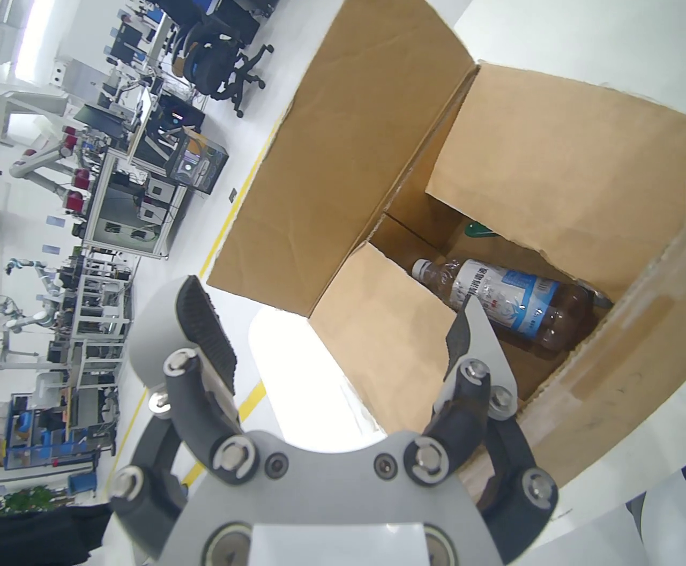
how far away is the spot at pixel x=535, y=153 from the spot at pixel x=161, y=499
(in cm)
27.4 cm
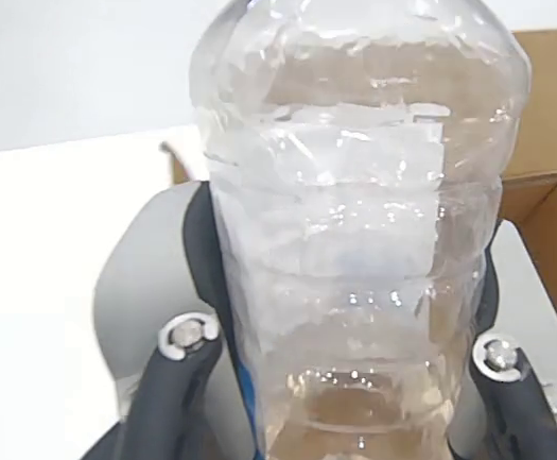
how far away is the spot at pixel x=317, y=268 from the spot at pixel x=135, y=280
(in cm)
3.5 cm
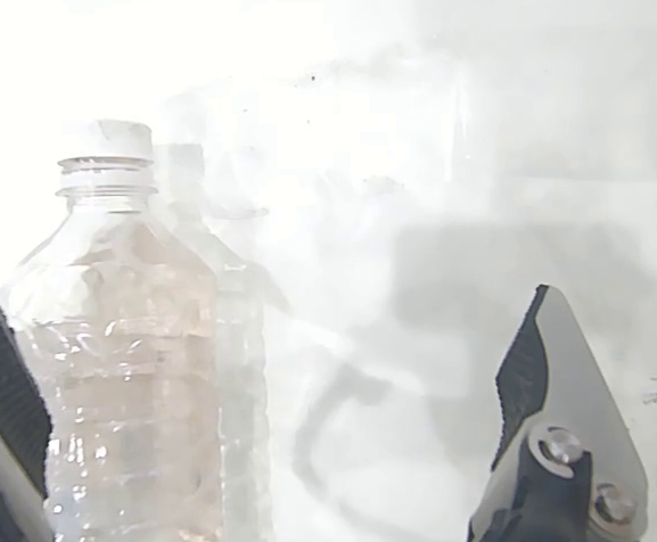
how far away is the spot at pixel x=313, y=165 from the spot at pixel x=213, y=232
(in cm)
4.3 cm
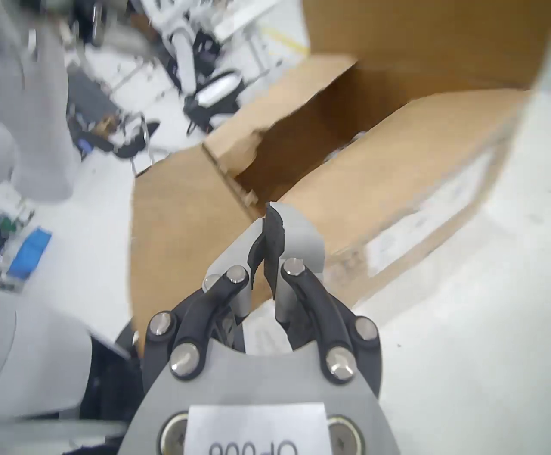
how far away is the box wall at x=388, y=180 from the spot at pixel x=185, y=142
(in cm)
254.9 cm
